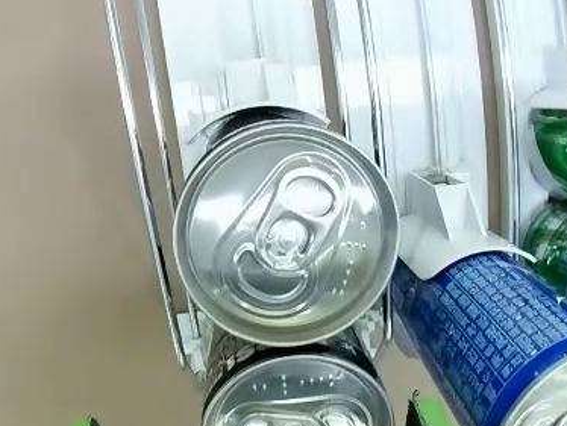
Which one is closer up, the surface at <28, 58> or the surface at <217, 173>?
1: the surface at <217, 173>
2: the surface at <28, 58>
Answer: 1
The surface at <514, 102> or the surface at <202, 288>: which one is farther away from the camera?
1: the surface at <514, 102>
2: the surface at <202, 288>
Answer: 1
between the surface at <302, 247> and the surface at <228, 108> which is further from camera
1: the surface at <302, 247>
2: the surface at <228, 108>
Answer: 2
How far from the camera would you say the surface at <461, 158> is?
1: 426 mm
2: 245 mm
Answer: 2
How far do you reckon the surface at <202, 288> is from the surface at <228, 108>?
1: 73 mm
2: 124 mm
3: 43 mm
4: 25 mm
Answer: 2
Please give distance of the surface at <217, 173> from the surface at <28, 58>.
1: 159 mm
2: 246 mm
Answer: 1
